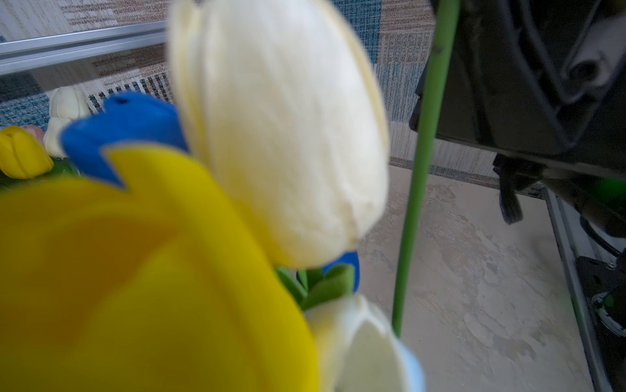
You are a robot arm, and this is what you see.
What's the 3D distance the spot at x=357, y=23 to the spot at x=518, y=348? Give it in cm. 67.6
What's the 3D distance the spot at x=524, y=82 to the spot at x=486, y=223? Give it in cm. 53.0
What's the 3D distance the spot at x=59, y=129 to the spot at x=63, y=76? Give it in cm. 18.9
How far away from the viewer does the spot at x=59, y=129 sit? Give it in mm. 235
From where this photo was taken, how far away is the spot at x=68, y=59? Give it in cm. 30.6
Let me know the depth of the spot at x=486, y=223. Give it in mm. 467
